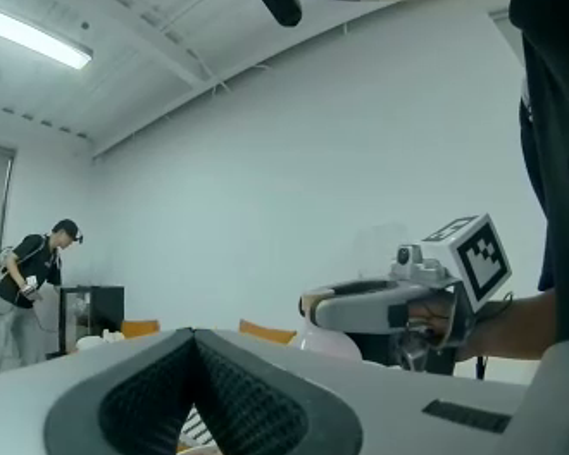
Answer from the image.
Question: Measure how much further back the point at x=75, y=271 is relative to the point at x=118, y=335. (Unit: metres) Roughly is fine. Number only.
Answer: 0.4

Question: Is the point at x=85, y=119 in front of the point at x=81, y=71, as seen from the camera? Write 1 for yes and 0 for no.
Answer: 0

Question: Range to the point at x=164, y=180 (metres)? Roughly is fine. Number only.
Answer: 2.4

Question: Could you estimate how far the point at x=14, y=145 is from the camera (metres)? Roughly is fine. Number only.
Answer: 1.9

